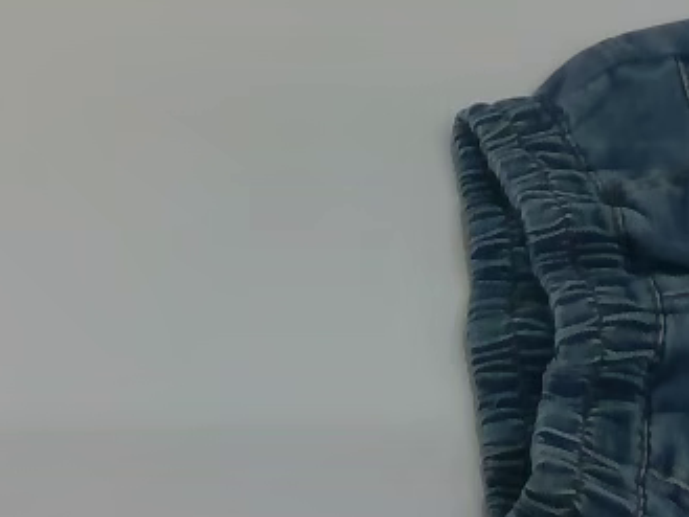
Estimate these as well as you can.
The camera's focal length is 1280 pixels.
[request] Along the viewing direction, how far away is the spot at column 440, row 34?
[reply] 65.2 centimeters
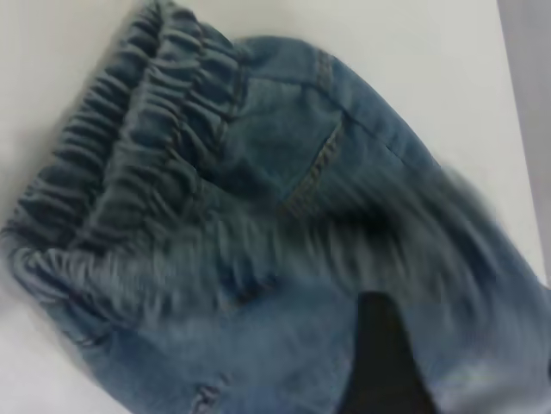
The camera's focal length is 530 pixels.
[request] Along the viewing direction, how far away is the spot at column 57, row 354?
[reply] 19.9 centimeters
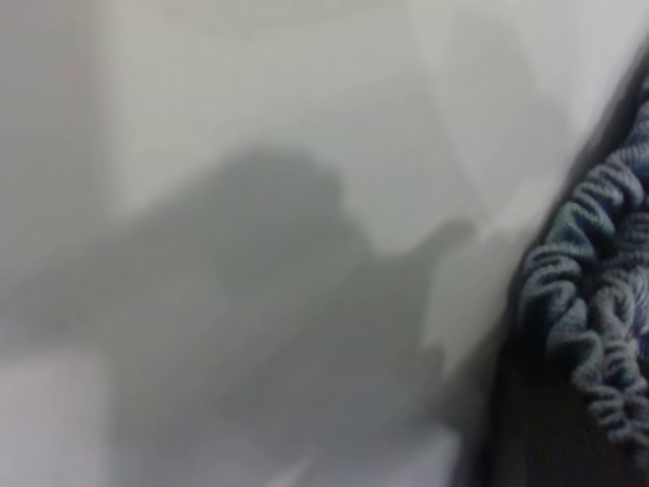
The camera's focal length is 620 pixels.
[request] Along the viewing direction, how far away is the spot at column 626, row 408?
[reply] 10.2 centimeters
